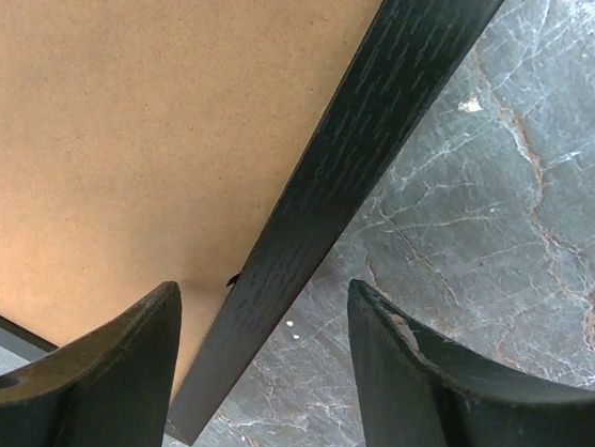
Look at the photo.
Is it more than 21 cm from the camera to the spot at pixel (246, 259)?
No.
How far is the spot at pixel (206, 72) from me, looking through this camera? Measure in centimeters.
The distance between the lens and the spot at pixel (206, 72) is 11.2 cm.
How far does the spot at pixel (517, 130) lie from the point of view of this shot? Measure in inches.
The spot at pixel (517, 130) has a depth from the camera of 4.6 in.
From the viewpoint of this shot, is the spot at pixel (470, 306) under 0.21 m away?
Yes.
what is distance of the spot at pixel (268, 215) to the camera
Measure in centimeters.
Measured from the camera, the spot at pixel (268, 215) is 13.2 cm away.
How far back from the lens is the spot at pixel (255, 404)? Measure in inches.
From the lens, the spot at pixel (255, 404) is about 8.7 in away.
